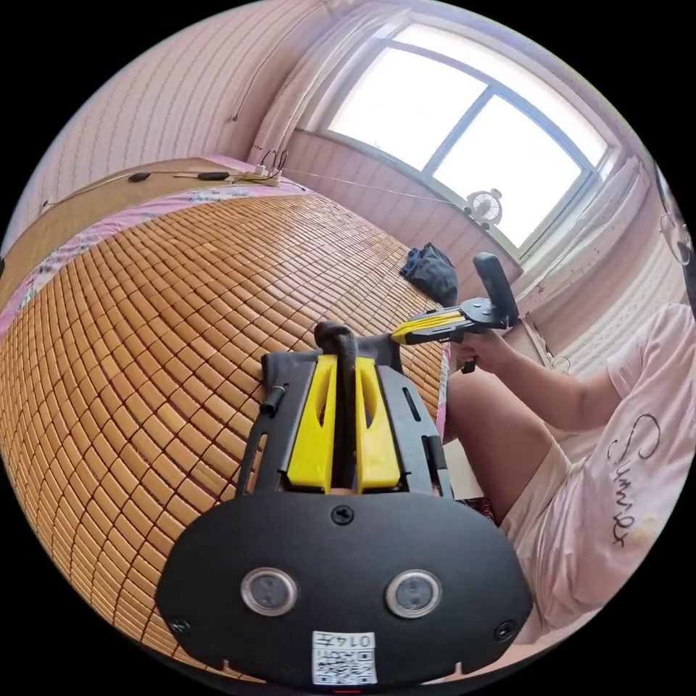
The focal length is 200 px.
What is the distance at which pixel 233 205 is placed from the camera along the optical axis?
51.5cm

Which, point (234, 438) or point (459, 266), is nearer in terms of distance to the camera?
point (234, 438)

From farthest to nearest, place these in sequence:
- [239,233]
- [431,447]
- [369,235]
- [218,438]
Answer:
[369,235] > [239,233] > [218,438] > [431,447]

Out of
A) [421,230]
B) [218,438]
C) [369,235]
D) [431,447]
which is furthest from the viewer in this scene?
[421,230]

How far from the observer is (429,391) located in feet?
1.322

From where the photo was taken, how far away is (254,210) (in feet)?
1.776

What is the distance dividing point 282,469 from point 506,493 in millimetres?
480

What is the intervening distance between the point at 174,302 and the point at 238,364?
167 millimetres

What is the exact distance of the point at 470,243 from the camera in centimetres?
129.2

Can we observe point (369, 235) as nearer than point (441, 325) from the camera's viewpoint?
No

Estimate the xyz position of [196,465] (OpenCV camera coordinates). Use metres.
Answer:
(-0.168, 0.121, 0.164)

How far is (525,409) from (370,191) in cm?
173.7

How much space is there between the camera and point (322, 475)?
0.199ft

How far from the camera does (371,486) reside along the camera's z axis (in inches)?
2.35

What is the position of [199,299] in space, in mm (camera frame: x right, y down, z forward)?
(-257, -94, 283)

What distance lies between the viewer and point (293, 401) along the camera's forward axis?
87 millimetres

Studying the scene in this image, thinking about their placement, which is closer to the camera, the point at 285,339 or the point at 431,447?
the point at 431,447

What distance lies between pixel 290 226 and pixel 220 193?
0.376 metres

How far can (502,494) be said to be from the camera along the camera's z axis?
0.968 ft

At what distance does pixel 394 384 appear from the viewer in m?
0.099

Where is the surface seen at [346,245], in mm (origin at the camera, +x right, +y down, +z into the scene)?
(-15, -381, 655)

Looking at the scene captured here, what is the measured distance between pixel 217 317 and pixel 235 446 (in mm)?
202

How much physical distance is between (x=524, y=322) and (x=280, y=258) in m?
1.732
